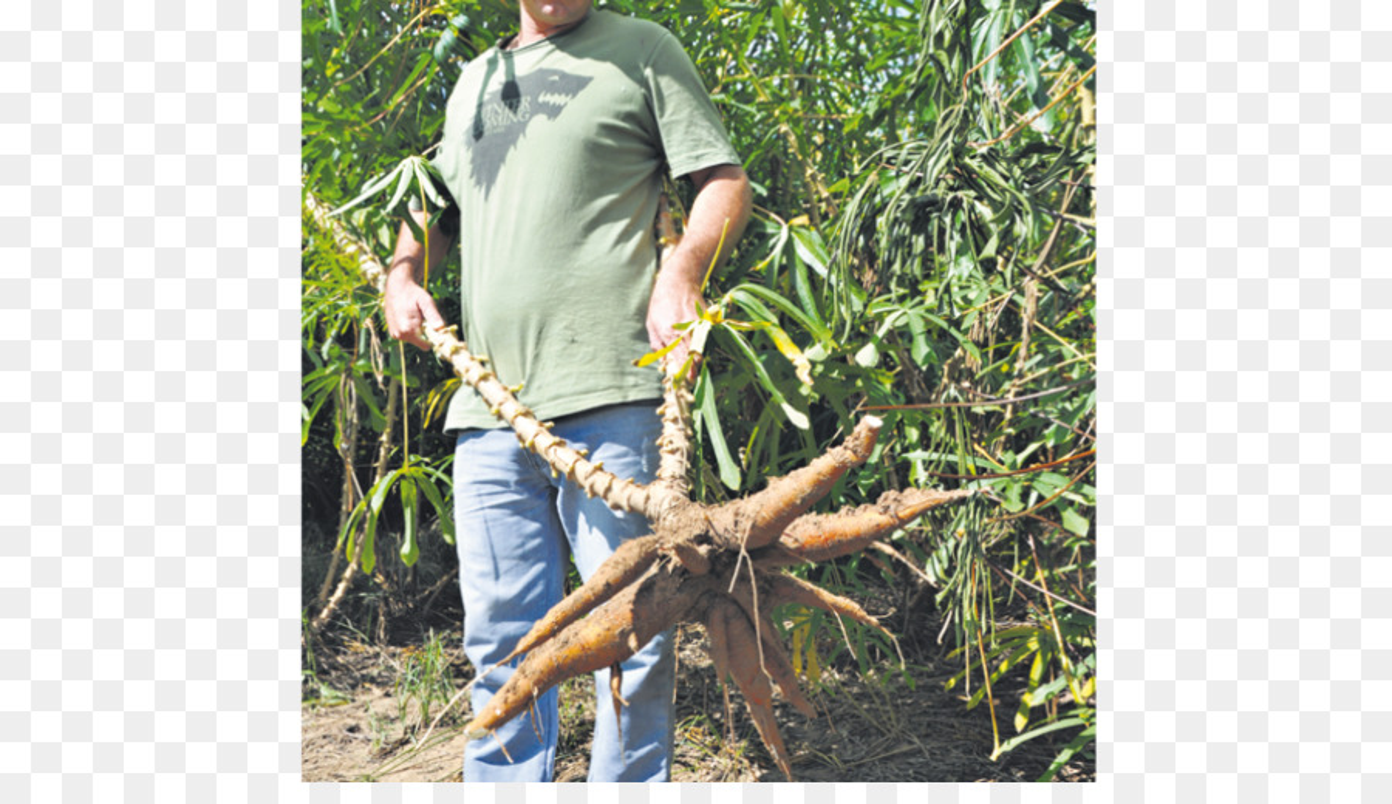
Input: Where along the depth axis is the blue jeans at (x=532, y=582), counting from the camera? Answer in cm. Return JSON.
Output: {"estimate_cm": 255.1}
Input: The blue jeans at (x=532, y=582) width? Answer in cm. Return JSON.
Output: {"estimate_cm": 36.8}
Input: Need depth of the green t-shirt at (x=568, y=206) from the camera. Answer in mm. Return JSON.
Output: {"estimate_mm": 2398}
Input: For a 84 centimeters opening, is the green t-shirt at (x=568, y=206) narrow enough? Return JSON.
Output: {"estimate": true}
